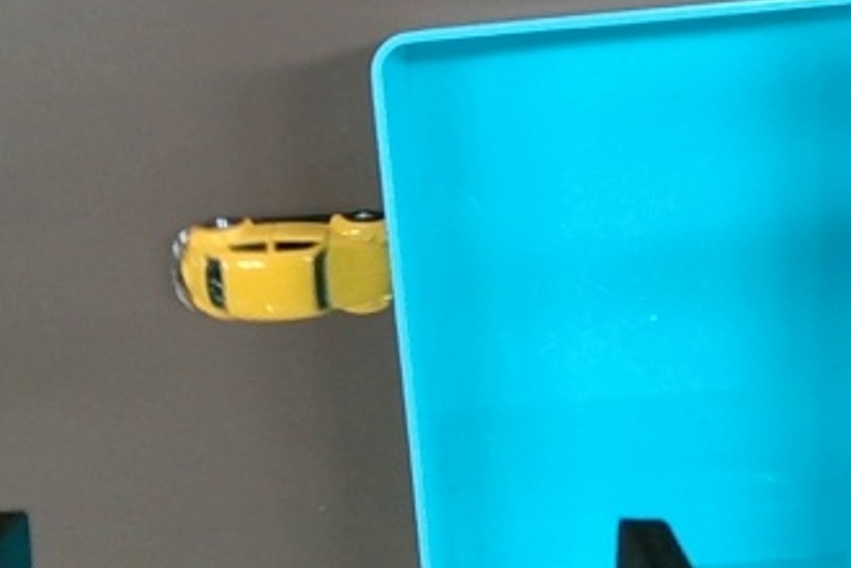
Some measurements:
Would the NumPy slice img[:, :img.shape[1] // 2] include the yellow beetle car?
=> yes
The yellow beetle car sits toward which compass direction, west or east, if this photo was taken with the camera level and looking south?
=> east
